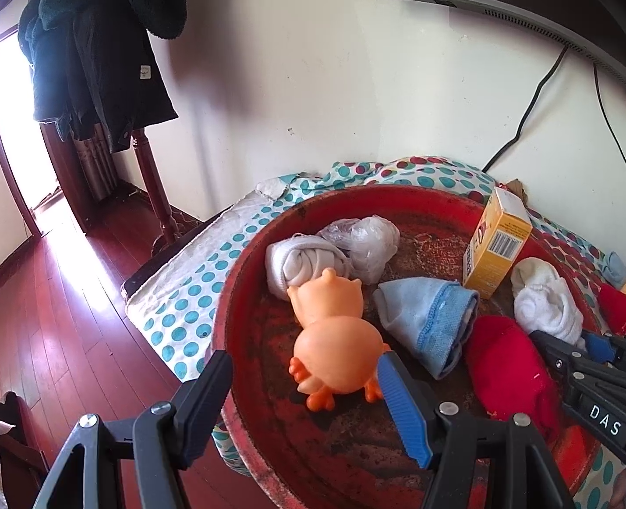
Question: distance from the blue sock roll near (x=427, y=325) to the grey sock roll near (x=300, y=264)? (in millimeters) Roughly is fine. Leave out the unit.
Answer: 88

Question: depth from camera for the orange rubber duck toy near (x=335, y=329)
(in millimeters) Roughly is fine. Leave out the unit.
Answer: 138

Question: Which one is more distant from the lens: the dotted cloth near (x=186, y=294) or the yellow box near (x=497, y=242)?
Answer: dotted cloth

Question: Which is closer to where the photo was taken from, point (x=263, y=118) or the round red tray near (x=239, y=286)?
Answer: round red tray near (x=239, y=286)

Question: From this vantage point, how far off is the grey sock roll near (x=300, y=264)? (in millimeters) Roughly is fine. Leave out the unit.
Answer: 175

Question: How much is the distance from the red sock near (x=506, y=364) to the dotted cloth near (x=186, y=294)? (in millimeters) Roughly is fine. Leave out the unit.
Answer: 430

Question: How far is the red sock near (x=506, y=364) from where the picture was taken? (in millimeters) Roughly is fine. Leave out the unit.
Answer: 115

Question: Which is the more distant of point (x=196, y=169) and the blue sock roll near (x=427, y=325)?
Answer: point (x=196, y=169)

